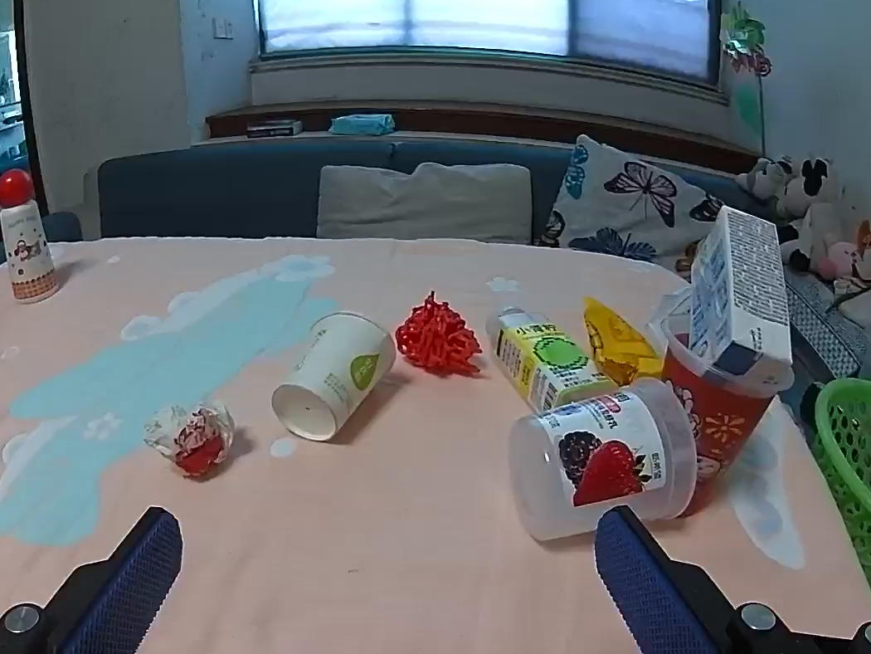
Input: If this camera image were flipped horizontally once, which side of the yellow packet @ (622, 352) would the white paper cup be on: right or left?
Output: right
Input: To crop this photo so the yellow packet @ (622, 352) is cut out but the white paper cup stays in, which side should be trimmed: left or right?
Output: right
